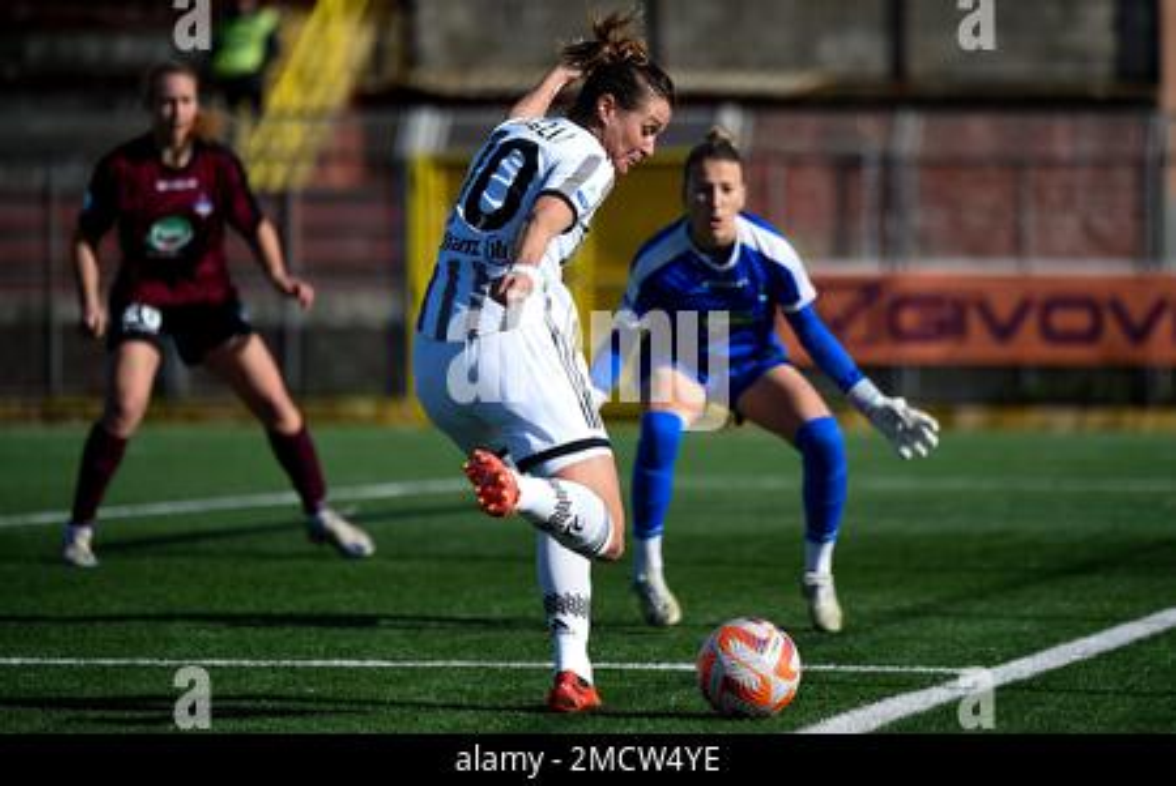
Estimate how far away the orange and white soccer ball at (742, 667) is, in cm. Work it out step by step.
Opposite edges: (696, 667), (802, 667)
Physical size ~ 30.8 cm
Apparent size = 802 - 696 = 106 px
Focal length ~ 5070 px
Distance = focal length * physical size / apparent size = 5070 * 30.8 / 106 = 1473.2 cm
